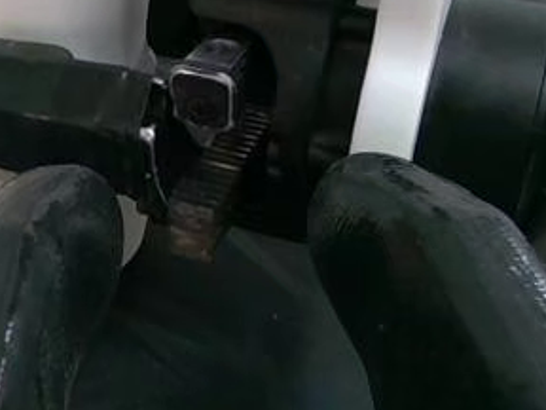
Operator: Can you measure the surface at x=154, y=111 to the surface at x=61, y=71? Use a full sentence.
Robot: The actual distance between the surface at x=154, y=111 and the surface at x=61, y=71 is close to 2.0 cm.
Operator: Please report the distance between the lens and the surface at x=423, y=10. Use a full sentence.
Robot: From where the picture was taken, the surface at x=423, y=10 is about 11.8 cm away.
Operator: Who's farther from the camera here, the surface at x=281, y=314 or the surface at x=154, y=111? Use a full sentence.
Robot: When the surface at x=281, y=314 and the surface at x=154, y=111 are compared by camera distance, the farther is the surface at x=281, y=314.
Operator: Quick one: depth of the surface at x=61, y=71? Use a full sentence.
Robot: The z-distance from the camera to the surface at x=61, y=71 is 13.0 cm.
